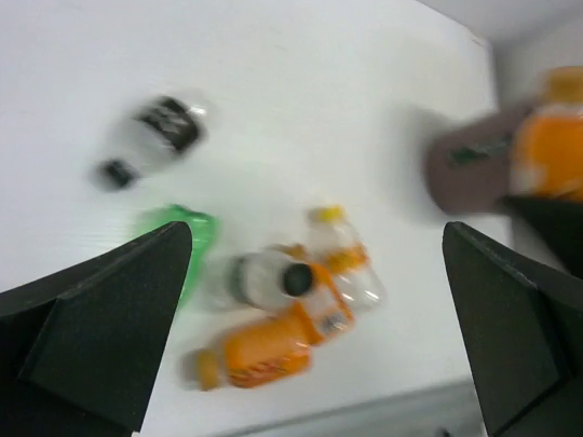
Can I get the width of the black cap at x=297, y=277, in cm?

2.8 cm

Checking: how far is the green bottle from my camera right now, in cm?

42.2 cm

